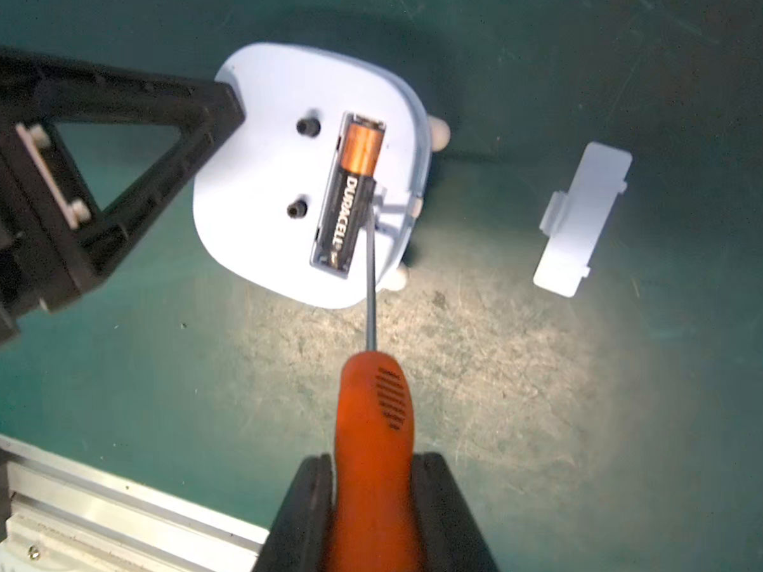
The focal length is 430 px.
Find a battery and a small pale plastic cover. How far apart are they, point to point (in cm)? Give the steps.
Battery: at (350, 189), depth ~ 15.9 cm
Small pale plastic cover: at (580, 219), depth ~ 17.1 cm
Gap across the image ~ 9.2 cm
Depth gap = 17.1 - 15.9 = 1.2 cm
Straight-line distance = sqrt(gap across the image**2 + depth gap**2) = sqrt(9.2**2 + 1.2**2) = 9.3 cm
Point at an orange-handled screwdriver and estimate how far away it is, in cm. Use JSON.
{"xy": [373, 403], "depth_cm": 9.2}
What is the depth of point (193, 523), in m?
0.26
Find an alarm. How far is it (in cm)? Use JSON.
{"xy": [274, 198], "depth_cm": 17.1}
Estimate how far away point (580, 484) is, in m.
0.18
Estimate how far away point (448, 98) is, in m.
0.18
